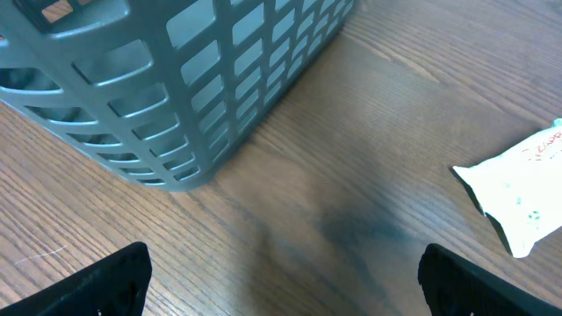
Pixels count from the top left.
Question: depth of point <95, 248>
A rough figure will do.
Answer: 23 cm

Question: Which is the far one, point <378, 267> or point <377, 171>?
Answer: Point <377, 171>

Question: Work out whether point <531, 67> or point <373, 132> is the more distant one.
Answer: Point <531, 67>

